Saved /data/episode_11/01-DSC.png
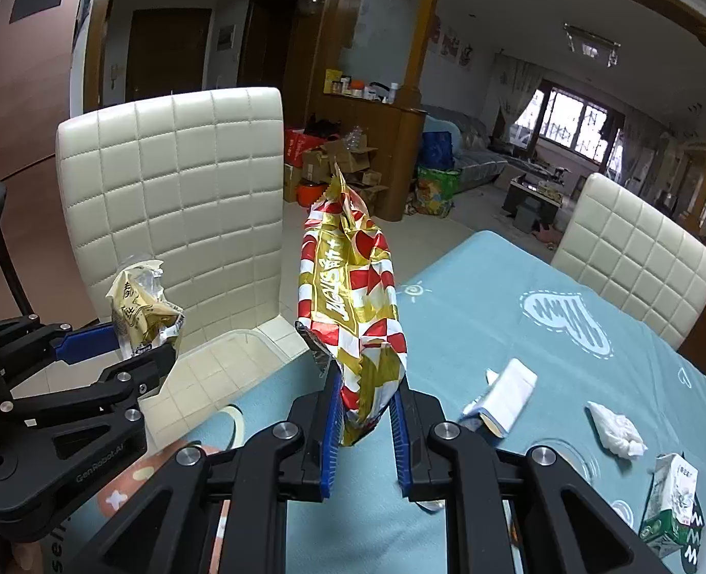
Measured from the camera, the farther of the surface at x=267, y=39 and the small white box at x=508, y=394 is the surface at x=267, y=39.
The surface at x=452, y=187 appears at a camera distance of 250 cm.
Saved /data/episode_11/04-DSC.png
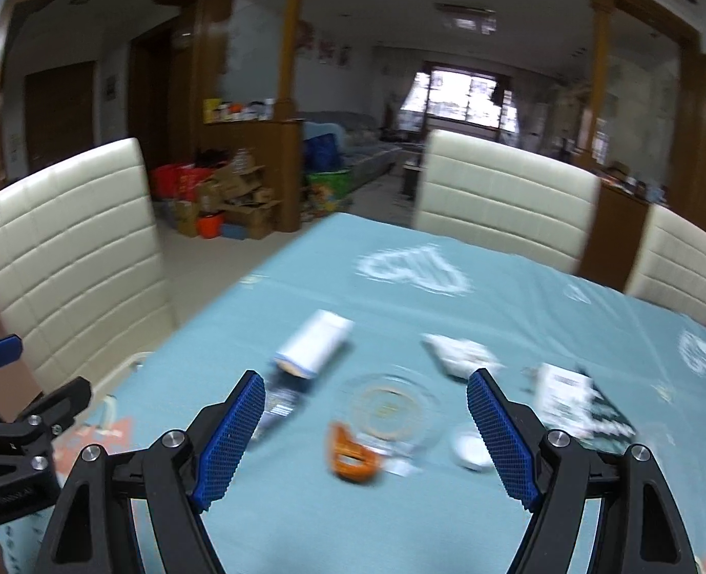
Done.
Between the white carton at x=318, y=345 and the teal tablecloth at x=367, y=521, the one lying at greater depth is the white carton.
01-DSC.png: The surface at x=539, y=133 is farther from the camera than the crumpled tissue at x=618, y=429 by 420 cm.
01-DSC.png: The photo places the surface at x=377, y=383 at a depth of 10 cm.
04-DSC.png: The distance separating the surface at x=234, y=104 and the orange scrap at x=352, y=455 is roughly 275 cm.
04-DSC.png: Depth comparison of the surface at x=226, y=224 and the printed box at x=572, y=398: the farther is the surface at x=226, y=224.
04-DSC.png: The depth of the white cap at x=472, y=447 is 22 cm.
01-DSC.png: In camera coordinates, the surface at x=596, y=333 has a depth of 36 cm.
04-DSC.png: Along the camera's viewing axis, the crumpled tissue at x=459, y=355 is 28 cm out.
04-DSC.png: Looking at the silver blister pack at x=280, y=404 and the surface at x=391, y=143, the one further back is the surface at x=391, y=143.
